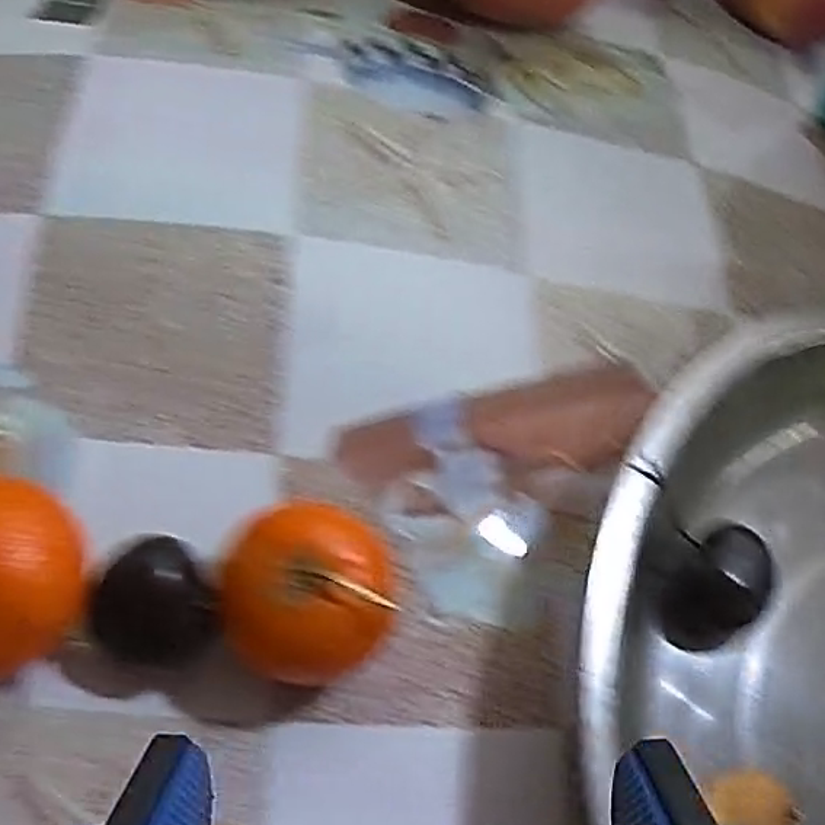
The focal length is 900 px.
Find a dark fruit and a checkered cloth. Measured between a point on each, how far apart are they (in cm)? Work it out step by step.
Dark fruit: at (156, 600), depth: about 17.2 cm
Checkered cloth: at (237, 239), depth: about 22.6 cm
Gap across the image: about 9.0 cm
Depth gap = 22.6 - 17.2 = 5.4 cm
Straight-line distance = sqrt(gap across the image^2 + depth gap^2) = sqrt(9.0^2 + 5.4^2) = 10.5 cm
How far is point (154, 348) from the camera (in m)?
0.211
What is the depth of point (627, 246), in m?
0.260
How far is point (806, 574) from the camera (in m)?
0.237
